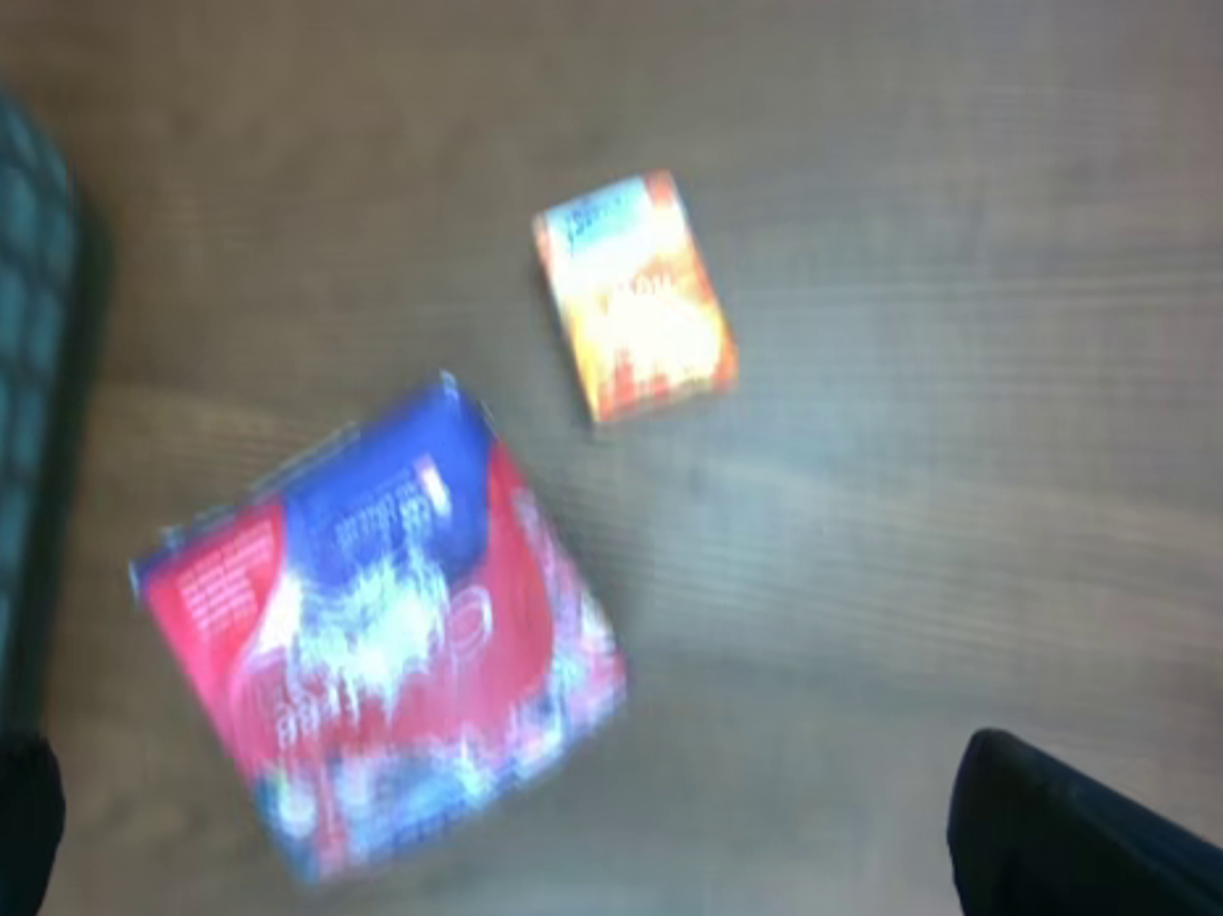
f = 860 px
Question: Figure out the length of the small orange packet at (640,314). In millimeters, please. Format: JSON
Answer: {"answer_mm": 79}

